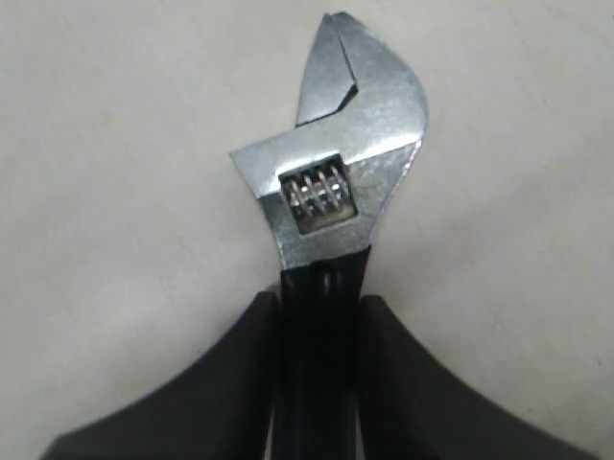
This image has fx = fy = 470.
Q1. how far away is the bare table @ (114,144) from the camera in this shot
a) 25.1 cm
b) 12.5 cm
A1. b)

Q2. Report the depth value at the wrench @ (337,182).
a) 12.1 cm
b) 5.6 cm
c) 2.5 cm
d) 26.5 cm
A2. a)

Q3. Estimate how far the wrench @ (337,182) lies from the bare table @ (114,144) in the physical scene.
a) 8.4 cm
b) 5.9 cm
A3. b)

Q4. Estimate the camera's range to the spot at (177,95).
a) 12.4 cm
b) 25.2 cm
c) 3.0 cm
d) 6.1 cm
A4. a)

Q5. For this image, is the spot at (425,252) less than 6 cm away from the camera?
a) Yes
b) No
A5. b)

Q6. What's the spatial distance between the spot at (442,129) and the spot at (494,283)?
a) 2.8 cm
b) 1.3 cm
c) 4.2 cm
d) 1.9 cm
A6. c)

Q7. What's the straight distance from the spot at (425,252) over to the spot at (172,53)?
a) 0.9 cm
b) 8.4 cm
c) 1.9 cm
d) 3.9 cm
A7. b)

